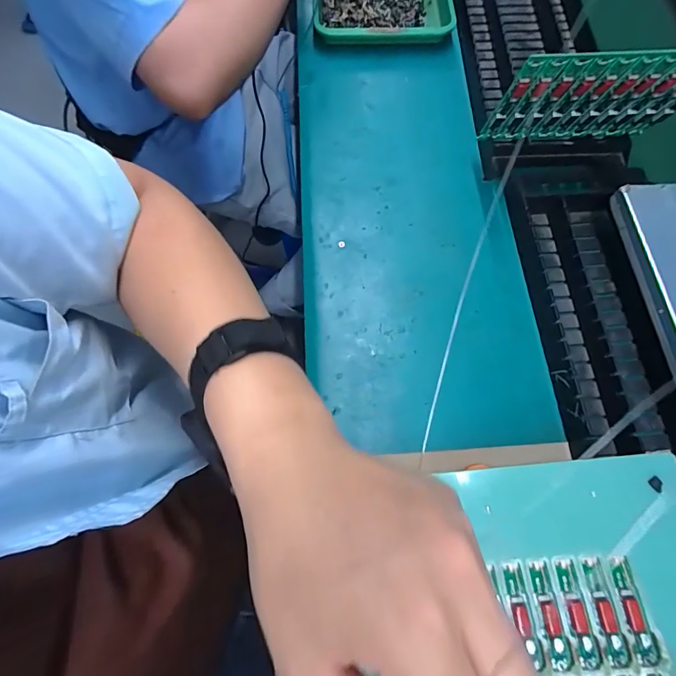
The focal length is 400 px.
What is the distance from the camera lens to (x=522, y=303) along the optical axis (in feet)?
1.19

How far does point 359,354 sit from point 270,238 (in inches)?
28.92

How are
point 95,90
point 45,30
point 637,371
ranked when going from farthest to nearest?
point 95,90 → point 45,30 → point 637,371

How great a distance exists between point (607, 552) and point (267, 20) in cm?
51.9

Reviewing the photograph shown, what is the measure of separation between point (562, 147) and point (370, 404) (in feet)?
1.03

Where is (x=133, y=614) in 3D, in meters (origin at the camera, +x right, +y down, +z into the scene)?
(-0.135, 0.181, 0.284)

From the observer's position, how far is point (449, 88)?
1.398ft

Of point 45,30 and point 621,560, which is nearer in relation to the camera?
point 621,560

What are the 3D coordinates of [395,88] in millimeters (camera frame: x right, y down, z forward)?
(67, -287, 434)

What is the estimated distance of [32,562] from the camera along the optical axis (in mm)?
210

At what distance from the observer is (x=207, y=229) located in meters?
0.30

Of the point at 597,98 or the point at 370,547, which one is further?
the point at 597,98

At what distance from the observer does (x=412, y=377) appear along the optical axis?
343mm

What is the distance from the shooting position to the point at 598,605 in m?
0.26

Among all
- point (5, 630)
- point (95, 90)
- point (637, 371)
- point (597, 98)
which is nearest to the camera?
point (5, 630)

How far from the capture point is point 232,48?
36.0 cm

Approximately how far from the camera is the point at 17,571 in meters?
0.20

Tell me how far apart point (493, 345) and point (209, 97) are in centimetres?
37.6

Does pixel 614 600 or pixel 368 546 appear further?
pixel 614 600

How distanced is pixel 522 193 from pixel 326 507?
1.055 feet

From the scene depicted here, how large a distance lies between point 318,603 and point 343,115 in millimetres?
438

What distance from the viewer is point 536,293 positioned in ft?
1.18

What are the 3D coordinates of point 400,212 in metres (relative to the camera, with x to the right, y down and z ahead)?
(0.064, -0.128, 0.392)
